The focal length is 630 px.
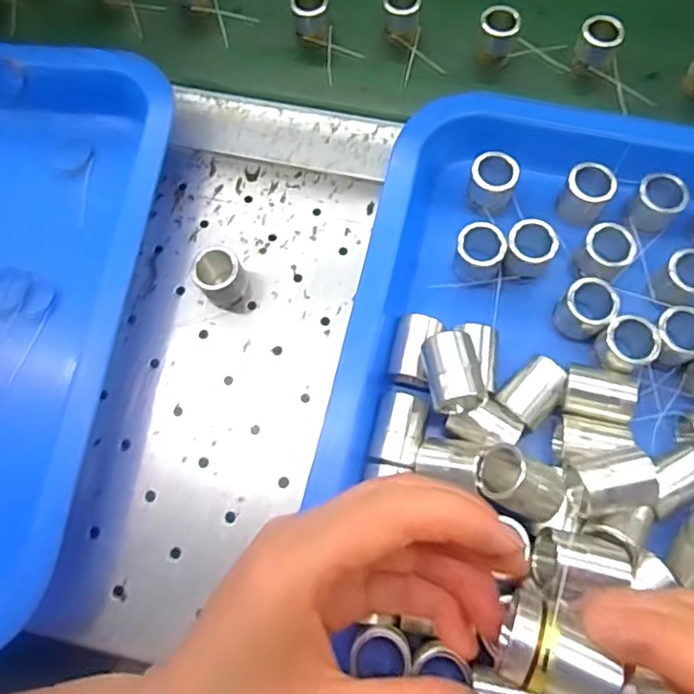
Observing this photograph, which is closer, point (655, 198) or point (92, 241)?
point (655, 198)

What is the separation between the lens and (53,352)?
332 millimetres

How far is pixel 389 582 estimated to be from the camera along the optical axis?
0.231 m

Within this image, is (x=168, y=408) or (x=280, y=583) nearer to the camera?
(x=280, y=583)

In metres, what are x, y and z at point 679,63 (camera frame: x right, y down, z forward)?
(0.205, -0.174, 0.361)

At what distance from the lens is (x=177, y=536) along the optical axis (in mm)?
308

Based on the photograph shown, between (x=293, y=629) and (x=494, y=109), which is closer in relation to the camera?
(x=293, y=629)

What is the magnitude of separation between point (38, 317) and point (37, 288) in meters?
0.016

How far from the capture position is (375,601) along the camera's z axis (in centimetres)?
23.2

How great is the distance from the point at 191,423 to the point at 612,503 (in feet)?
0.624

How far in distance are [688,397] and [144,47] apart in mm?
365

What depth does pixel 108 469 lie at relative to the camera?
1.038ft

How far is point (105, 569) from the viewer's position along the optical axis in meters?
0.307

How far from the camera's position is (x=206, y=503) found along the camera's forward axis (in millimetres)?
310

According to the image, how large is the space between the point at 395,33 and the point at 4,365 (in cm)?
28.9

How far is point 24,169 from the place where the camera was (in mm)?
348

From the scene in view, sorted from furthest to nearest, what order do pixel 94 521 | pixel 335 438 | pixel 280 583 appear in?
pixel 94 521 → pixel 335 438 → pixel 280 583

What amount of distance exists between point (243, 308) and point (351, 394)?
8.3cm

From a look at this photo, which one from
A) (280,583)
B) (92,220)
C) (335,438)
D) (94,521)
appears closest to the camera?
(280,583)

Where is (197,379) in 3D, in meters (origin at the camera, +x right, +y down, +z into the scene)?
(-0.074, 0.014, 0.324)

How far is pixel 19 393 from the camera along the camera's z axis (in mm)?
325

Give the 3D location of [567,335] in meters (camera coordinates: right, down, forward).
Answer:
(0.109, -0.007, 0.314)

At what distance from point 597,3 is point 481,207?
0.185m
